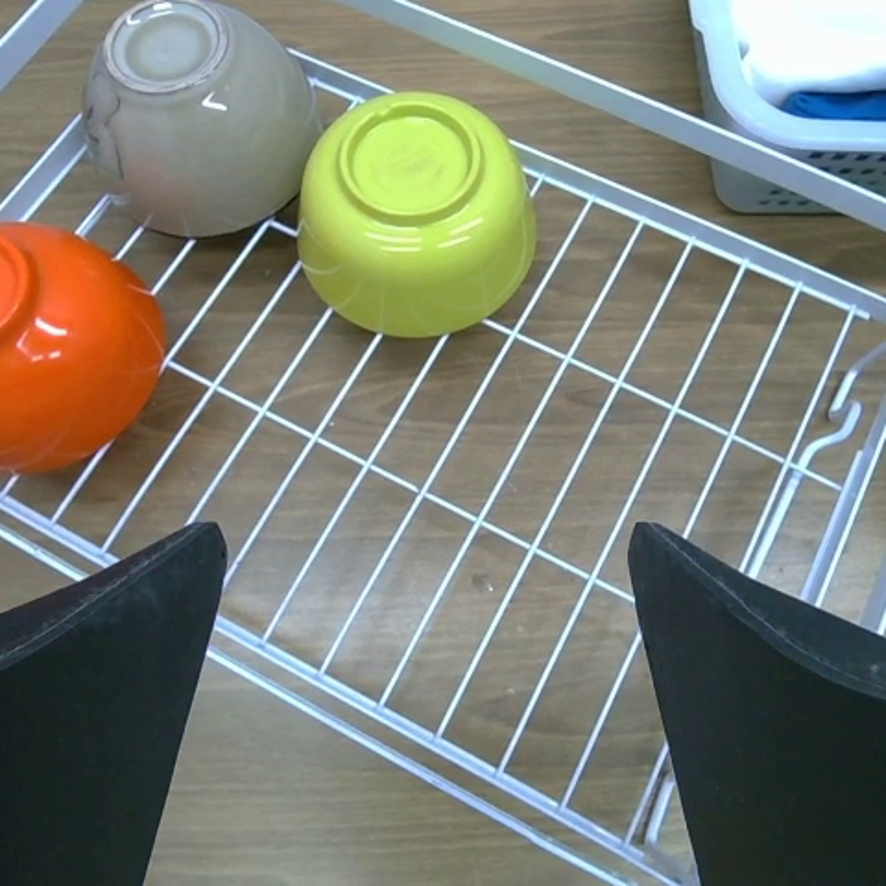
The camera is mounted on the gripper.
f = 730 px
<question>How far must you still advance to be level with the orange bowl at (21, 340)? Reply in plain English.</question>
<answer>Projected onto the approach axis, the distance from the fingertips to the orange bowl at (21, 340) comes to 12.5 cm.</answer>
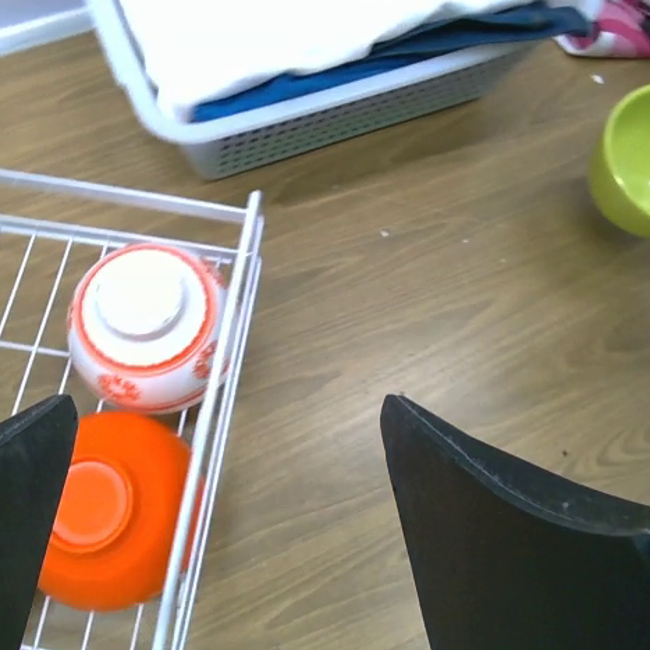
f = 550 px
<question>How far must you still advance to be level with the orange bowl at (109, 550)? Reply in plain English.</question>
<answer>Projected onto the approach axis, the distance from the fingertips to the orange bowl at (109, 550) comes to 1.1 cm.</answer>
